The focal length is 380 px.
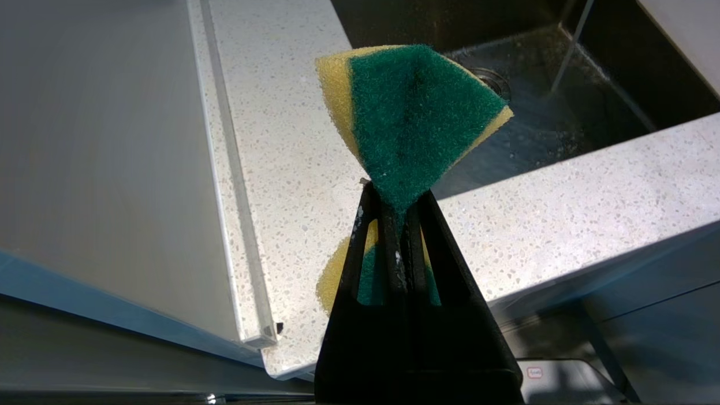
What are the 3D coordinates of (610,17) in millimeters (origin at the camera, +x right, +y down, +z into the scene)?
(460, -339, 684)

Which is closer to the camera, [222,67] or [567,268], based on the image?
[567,268]

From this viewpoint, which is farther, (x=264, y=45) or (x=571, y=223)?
(x=264, y=45)

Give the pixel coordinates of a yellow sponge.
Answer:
(414, 116)

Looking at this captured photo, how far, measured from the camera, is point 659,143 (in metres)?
0.350

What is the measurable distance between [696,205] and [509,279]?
18.0 centimetres

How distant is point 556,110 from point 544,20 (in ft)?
0.675

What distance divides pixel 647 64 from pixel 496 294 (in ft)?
1.956

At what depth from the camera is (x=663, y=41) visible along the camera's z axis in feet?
1.991

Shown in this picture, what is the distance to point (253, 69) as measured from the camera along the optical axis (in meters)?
0.450

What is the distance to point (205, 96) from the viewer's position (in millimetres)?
376

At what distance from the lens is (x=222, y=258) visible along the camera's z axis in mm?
288

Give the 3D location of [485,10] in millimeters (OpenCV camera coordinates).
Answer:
(234, -358, 701)

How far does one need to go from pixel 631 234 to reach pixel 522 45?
0.576 m

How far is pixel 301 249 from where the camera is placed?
0.334 meters

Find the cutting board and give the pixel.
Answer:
(693, 36)

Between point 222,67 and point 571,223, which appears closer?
point 571,223

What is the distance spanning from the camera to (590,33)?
28.70 inches

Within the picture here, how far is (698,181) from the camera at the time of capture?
329 millimetres
